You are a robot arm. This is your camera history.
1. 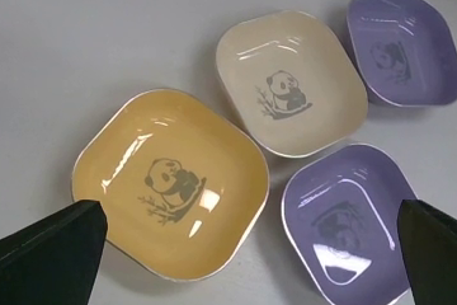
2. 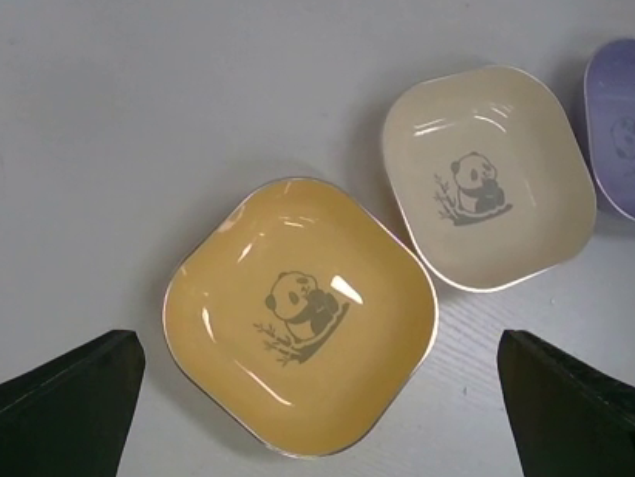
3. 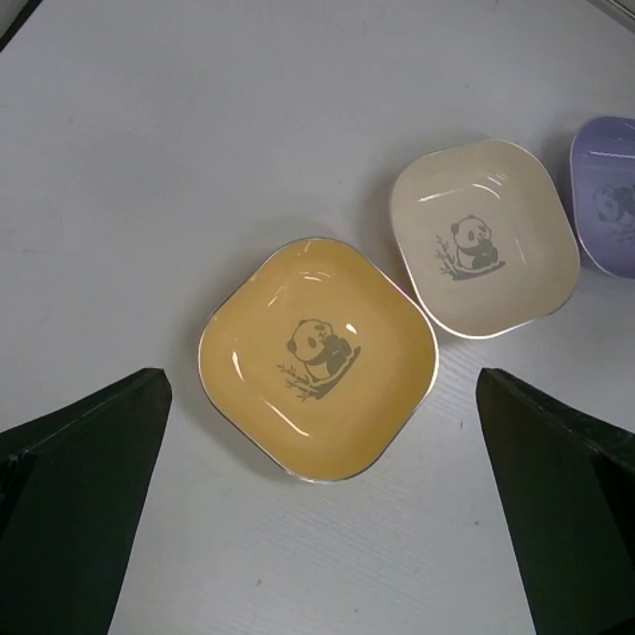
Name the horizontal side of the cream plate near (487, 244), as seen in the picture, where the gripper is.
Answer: left
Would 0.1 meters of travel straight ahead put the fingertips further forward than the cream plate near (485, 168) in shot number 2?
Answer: no
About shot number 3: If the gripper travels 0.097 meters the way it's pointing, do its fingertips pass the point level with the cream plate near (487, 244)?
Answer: no
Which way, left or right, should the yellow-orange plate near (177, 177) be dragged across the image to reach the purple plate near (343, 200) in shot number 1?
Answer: right
